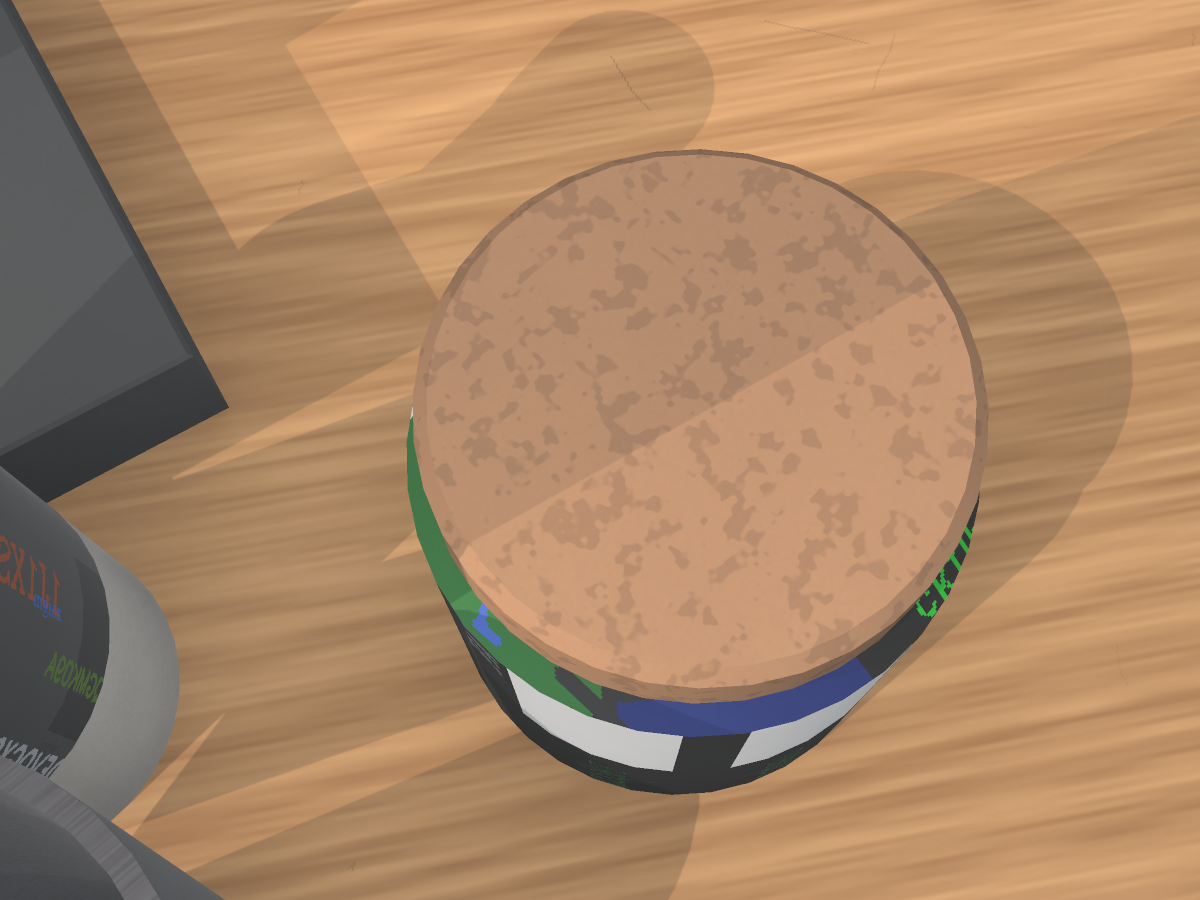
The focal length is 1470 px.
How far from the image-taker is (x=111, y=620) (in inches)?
9.27

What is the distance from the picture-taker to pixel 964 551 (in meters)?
0.199

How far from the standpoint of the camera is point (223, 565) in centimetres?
27.8

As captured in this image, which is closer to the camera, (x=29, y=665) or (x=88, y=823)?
(x=88, y=823)

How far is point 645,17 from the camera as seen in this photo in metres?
0.318

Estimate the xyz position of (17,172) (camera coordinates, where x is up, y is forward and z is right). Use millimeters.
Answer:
(52, 275, -109)

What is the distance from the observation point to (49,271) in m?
0.269

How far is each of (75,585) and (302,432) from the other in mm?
73

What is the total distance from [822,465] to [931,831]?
107 mm

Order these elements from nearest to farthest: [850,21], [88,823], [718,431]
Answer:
[88,823] < [718,431] < [850,21]

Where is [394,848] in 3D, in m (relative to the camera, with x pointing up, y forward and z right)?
(-0.071, 0.261, -0.037)

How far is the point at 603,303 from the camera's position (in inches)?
7.48

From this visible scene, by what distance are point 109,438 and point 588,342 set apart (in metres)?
0.124

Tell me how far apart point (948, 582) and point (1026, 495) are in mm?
92

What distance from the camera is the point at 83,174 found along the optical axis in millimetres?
275

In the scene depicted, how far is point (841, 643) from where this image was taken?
0.577 feet

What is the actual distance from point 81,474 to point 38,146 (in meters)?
0.062

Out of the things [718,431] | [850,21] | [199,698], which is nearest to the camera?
[718,431]

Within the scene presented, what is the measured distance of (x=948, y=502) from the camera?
0.181 meters

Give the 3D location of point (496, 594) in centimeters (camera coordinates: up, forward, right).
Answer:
(-1.8, 17.9, -1.3)

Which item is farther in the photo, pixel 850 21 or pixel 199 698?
pixel 850 21
